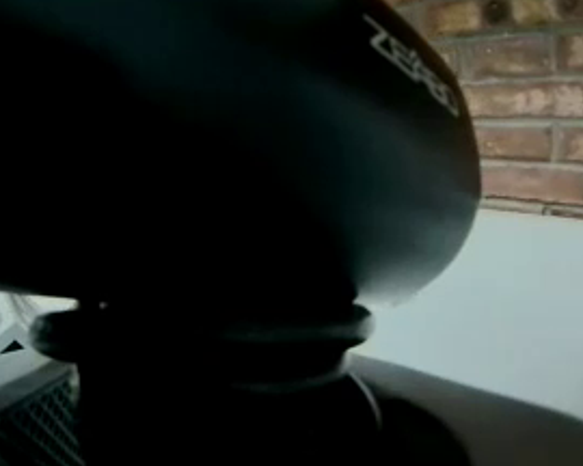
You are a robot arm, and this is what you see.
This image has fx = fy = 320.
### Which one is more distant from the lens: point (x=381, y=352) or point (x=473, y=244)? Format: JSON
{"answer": "point (x=473, y=244)"}

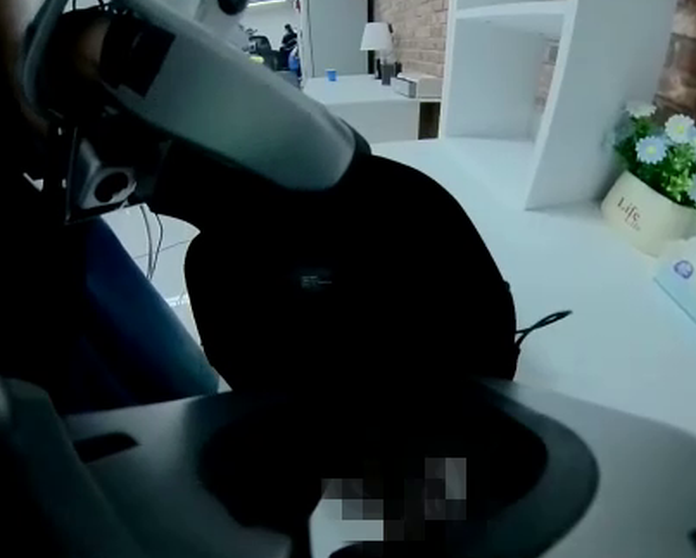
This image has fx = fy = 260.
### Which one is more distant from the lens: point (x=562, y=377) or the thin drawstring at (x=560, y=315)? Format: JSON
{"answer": "thin drawstring at (x=560, y=315)"}

